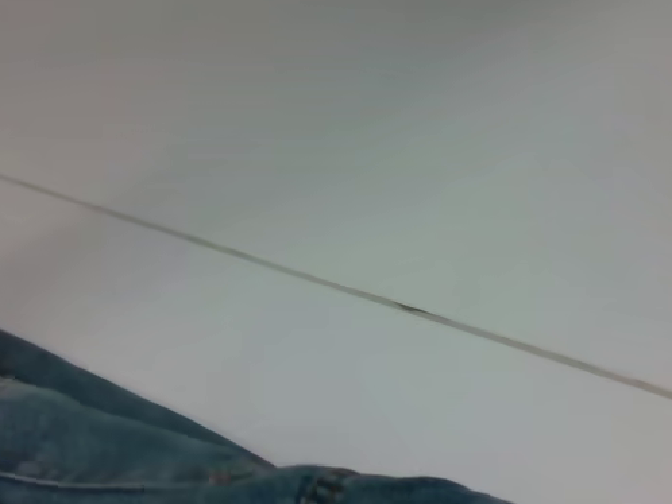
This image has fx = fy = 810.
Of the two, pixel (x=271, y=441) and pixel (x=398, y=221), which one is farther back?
The more distant is pixel (x=398, y=221).
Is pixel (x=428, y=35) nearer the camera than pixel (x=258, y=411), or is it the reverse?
Pixel (x=258, y=411) sits closer.
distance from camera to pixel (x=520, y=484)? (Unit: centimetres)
It's about 30.2 centimetres away.
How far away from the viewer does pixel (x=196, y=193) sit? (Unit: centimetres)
Depth: 50.2 centimetres.
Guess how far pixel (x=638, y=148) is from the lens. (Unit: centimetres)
51.8 centimetres from the camera.
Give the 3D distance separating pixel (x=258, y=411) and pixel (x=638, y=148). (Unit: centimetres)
I get 31.5 centimetres.
